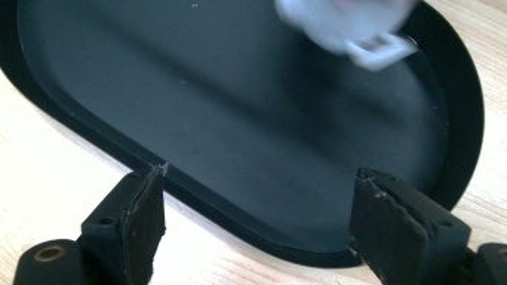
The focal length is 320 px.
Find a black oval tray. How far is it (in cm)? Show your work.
Pixel: (193, 85)
Opposite edges: (80, 133), (481, 133)
Size in the image = 481 - 80 = 401 px
True size ≈ 22.9 cm
Depth = focal length · true size / size in the image = 320 · 22.9 / 401 = 18.3 cm
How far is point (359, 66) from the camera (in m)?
0.193
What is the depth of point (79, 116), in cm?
20.9
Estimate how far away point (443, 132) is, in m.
0.188
